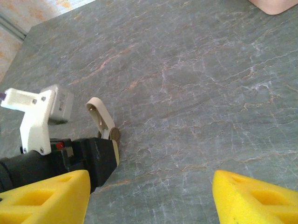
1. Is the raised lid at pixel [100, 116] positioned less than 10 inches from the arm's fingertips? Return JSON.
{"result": true}
